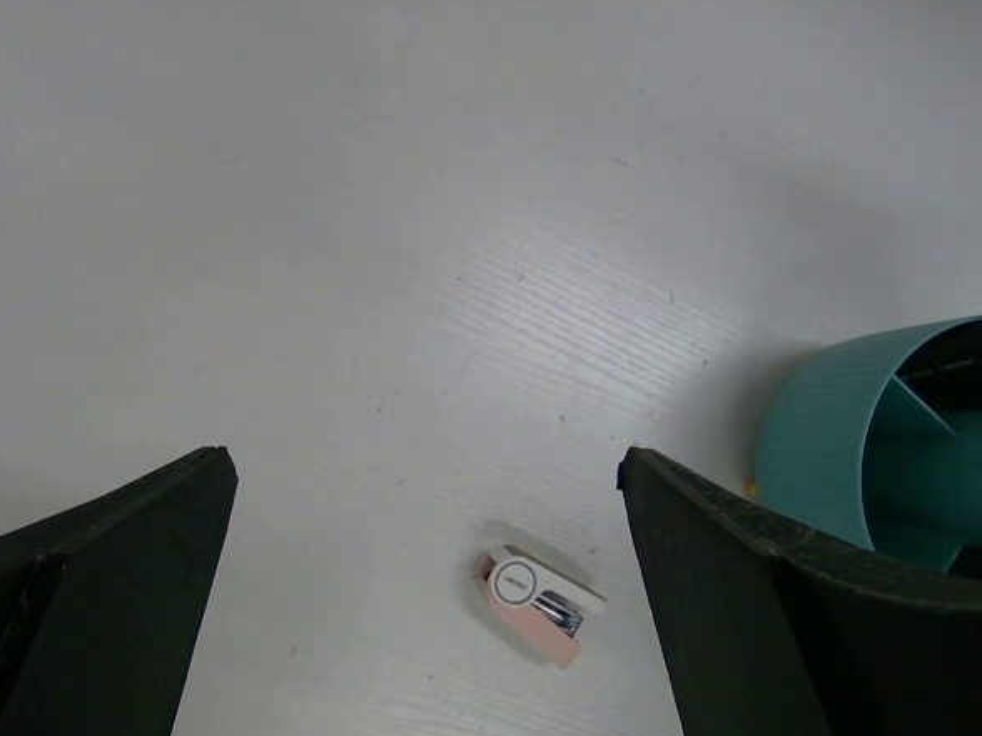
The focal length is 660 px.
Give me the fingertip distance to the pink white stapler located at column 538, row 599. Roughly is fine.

Approximately 8 in.

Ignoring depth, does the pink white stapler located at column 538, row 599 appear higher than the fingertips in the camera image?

No.

